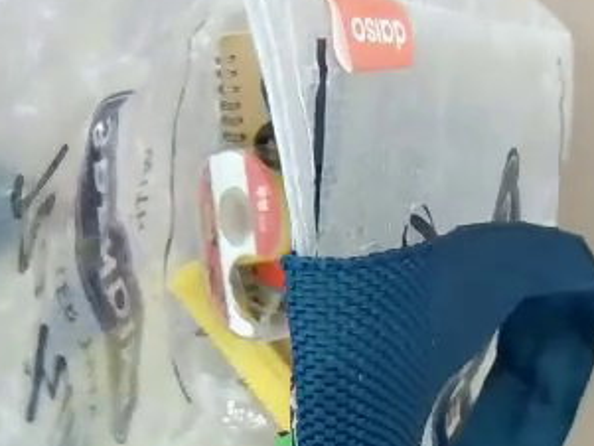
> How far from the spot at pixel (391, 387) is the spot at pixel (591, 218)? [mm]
283 millimeters.
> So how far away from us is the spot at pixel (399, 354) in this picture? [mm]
103 millimeters.
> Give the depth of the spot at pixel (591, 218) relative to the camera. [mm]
349 millimeters.
